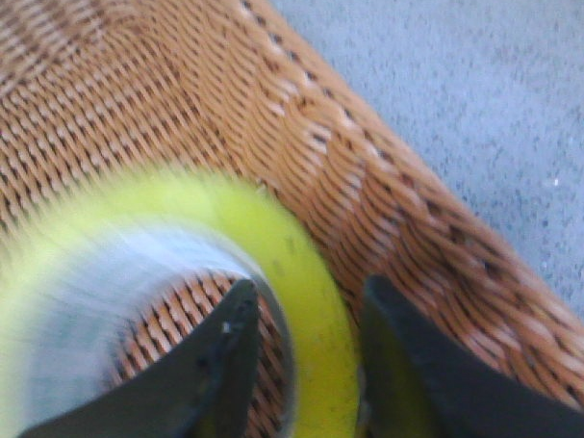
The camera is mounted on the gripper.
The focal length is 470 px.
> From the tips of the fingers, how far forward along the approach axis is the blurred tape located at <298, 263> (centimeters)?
Around 1.8 centimeters
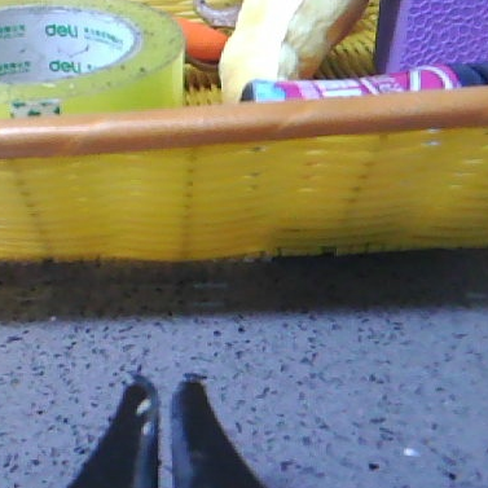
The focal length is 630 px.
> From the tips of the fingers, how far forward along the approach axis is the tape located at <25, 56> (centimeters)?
Around 18.1 centimeters
